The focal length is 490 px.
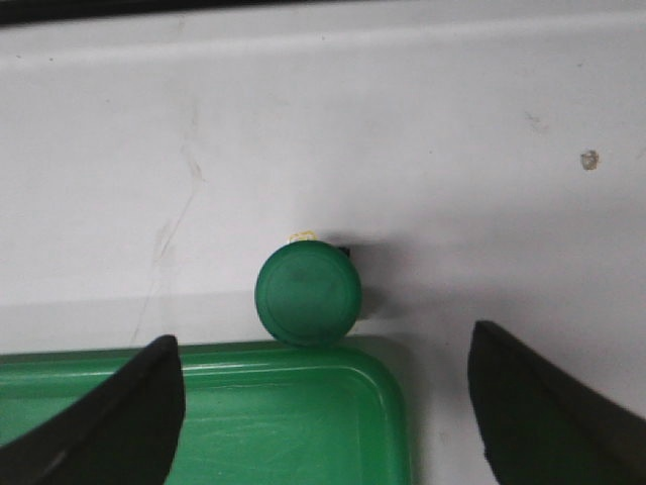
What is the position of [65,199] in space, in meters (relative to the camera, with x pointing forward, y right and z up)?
(0.253, -0.133, 0.016)

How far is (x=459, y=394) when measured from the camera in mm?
240

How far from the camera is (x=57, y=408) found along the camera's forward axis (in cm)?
24.3

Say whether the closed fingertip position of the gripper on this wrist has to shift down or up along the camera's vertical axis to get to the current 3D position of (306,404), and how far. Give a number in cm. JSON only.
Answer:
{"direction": "down", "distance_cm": 5.3}

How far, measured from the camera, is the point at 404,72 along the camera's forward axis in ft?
0.84

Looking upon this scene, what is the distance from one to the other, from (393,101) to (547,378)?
19.2 cm

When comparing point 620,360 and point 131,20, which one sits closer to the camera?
point 620,360

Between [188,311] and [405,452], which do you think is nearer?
[405,452]

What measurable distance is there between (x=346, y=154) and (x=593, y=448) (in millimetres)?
200

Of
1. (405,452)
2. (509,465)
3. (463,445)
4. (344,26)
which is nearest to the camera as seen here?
(509,465)

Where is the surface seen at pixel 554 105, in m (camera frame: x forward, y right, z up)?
(0.253, 0.116, 0.064)

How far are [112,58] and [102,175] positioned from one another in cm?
6.2

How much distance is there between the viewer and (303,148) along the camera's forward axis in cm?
25.4

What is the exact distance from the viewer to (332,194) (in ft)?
0.82

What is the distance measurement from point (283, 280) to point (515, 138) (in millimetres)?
151

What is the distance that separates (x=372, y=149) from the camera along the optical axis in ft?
0.83

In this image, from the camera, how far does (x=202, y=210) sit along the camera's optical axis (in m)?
0.25

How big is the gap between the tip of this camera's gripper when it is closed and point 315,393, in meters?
0.13

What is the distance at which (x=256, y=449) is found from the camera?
24.2 centimetres

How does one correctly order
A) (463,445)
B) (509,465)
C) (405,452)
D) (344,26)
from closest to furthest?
(509,465) → (405,452) → (463,445) → (344,26)

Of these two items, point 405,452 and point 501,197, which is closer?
point 405,452

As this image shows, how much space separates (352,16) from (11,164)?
192mm

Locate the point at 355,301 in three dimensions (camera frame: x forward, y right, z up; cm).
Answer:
(17.0, 1.0, -2.4)

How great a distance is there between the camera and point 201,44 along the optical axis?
26.1cm

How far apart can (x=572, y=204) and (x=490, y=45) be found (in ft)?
0.30

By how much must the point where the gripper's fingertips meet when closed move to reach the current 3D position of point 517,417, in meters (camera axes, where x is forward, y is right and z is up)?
(-0.025, 0.034, -0.002)

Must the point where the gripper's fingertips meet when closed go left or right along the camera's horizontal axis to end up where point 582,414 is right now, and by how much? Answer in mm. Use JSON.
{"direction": "right", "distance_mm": 38}
